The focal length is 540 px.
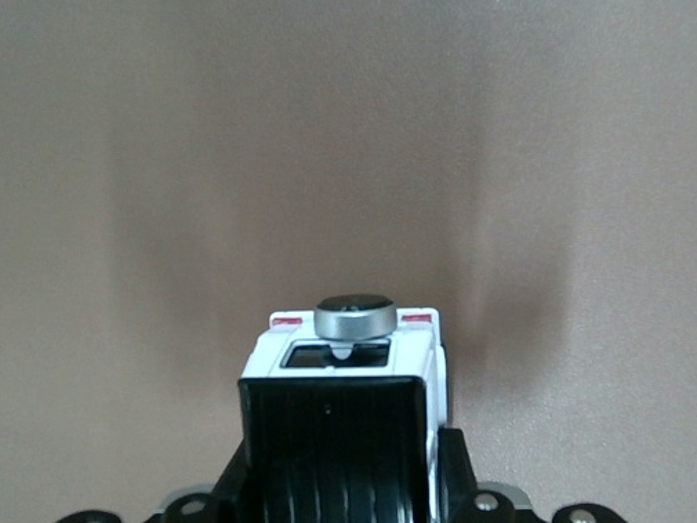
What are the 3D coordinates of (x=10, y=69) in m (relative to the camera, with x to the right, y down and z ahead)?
(-0.108, -0.062, 0.179)

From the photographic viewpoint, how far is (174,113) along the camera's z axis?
0.171 meters

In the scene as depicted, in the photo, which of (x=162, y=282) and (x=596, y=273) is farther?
(x=162, y=282)

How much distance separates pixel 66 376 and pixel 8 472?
0.148 ft

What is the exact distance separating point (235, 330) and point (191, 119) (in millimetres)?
68

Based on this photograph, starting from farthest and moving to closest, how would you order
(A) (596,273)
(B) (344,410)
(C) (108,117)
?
(C) (108,117), (A) (596,273), (B) (344,410)

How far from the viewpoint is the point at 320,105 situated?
162mm

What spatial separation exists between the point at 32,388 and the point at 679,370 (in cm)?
21.3

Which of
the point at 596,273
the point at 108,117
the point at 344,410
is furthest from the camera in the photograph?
the point at 108,117

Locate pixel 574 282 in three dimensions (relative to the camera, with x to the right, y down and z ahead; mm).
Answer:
(68, 6, 155)

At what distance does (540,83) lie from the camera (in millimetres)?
149

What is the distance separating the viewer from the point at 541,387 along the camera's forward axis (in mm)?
161

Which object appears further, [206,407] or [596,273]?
[206,407]

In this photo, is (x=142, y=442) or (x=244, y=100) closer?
(x=244, y=100)

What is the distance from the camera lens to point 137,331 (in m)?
0.184

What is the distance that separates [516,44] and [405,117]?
0.124ft

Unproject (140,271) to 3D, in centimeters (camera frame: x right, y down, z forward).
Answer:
(-6.8, 0.3, 18.0)

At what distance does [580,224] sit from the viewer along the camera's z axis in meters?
0.152

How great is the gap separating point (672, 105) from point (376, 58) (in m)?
0.086

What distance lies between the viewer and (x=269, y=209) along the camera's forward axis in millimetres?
169

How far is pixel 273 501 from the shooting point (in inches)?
4.92

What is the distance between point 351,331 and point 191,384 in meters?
0.078

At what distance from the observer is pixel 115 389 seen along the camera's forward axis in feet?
0.618
